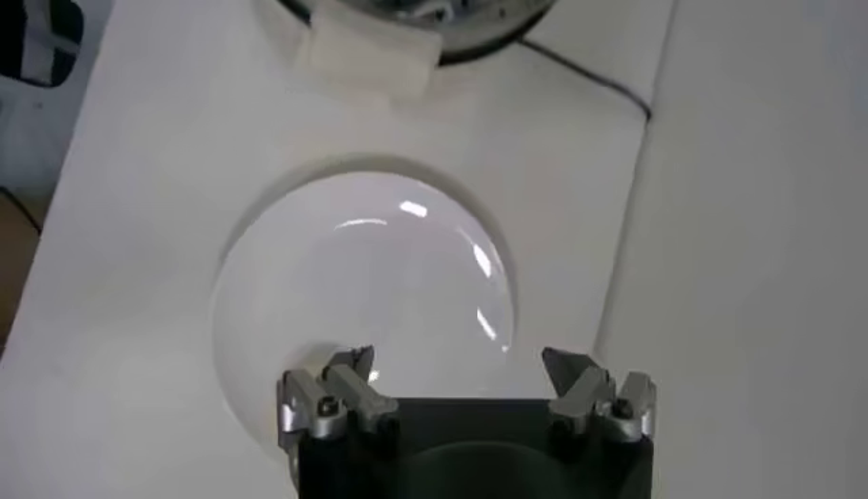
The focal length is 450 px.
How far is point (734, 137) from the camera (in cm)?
44.9
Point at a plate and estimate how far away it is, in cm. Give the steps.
Location: (362, 266)
Edge pixels: (214, 346), (500, 256)
Span in pixels = √((500 - 214)² + (346 - 256)²) = 300 px
Real span ≈ 30.4 cm
Depth = focal length × real span / span in pixels = 450 × 30.4 / 300 = 45.6 cm
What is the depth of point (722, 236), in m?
0.44
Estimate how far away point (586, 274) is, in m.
0.55
